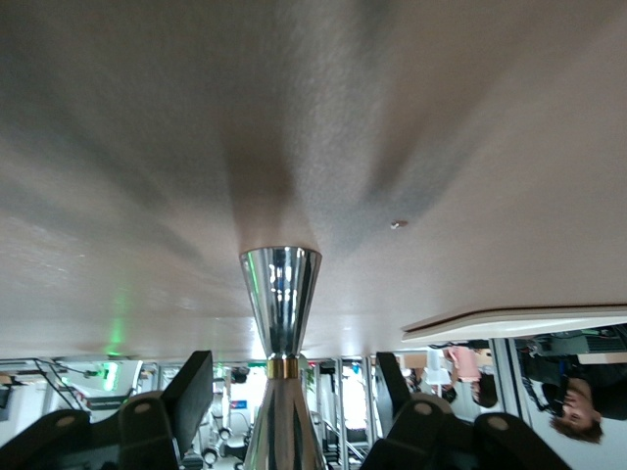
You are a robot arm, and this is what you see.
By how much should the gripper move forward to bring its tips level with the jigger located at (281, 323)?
1.2 cm
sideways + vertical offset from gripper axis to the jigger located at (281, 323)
left: 0.6 cm; up: 2.2 cm
